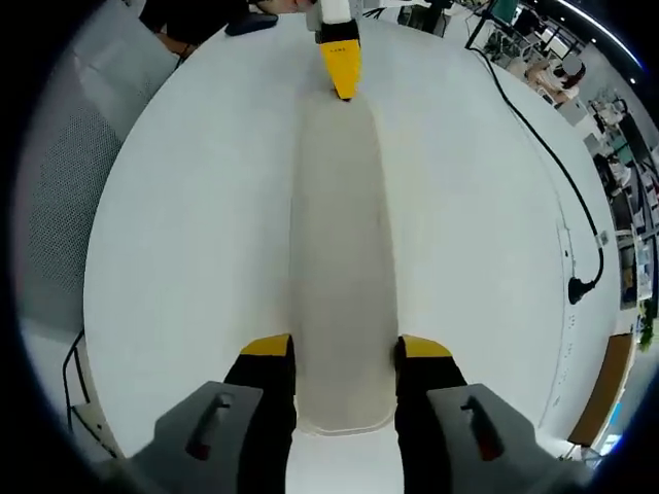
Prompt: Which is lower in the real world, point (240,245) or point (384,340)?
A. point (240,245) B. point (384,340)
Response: A

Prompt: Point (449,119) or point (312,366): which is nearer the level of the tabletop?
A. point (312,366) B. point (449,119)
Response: B

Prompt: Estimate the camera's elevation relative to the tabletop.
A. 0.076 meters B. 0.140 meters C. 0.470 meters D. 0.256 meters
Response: B

